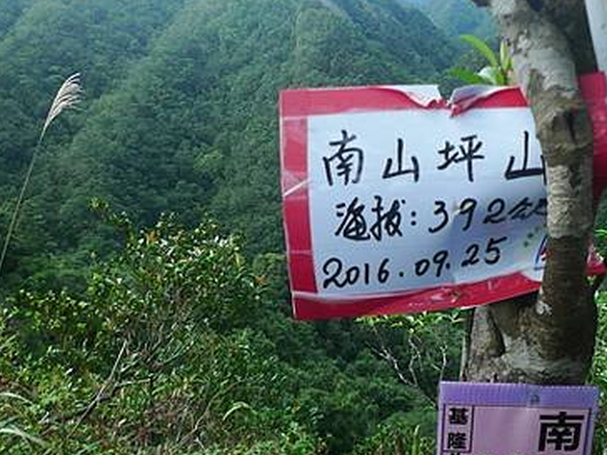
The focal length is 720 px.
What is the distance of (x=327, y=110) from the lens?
3.05 feet

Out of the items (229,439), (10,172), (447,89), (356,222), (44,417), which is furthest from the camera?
(10,172)

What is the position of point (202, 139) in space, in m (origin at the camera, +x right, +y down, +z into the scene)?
(-3.69, -3.23, 27.10)

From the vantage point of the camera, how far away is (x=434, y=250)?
0.93m

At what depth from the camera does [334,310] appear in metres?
0.95

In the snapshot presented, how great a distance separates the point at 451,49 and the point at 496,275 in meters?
38.5

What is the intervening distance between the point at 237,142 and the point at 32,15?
10.6 meters

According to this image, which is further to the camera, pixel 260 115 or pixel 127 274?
pixel 260 115

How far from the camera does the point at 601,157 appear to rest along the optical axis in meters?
0.90

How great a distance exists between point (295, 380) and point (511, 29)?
865 cm

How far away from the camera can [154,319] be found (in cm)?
381

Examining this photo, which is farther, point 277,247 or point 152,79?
point 152,79

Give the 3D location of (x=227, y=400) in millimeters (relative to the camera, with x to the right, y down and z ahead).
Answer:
(-401, 920, 3788)

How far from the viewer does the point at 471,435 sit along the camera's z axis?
99 cm

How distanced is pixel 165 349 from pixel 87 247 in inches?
578

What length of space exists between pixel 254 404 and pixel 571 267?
3608 mm

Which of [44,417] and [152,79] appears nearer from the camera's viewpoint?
[44,417]

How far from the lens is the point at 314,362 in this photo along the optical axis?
12.8 m

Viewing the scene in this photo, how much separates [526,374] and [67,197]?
2005cm

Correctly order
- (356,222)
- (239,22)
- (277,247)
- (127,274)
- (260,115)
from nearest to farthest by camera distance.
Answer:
(356,222) → (127,274) → (277,247) → (260,115) → (239,22)

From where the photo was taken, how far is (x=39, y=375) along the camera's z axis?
3.74 metres

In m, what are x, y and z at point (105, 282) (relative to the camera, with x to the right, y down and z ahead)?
(-1.15, 0.33, 4.27)

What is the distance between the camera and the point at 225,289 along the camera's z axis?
155 inches
